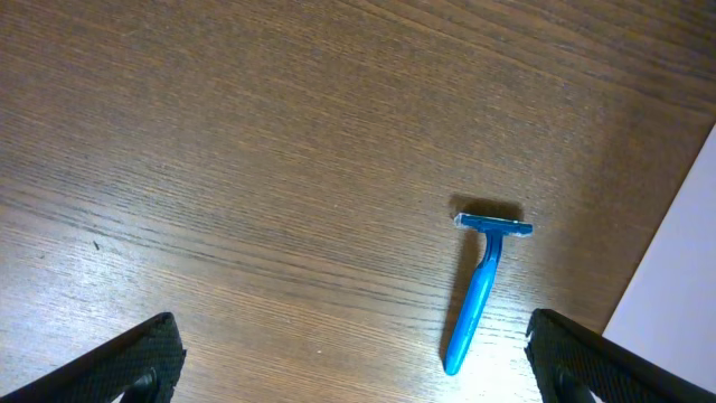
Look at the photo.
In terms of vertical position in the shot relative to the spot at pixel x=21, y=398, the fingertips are further up.
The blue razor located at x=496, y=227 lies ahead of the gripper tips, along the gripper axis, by 107 millimetres.
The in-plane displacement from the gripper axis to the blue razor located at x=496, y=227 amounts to 78 millimetres right and 30 millimetres down.
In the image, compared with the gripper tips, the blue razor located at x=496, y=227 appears higher.
